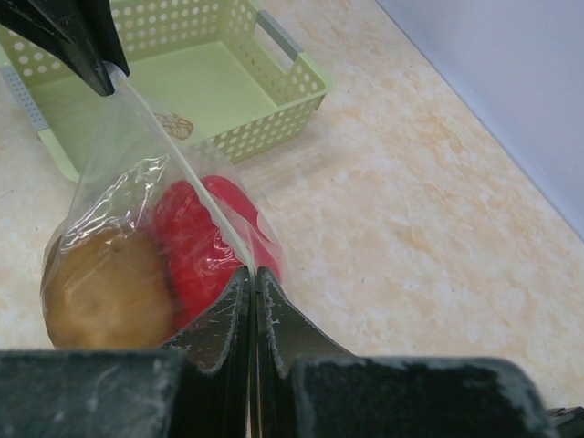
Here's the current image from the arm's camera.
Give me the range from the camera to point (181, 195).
8 in

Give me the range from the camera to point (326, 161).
20 in

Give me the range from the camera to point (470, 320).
17 in

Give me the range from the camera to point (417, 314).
17 in

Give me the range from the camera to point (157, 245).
8 in

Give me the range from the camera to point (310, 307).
16 in

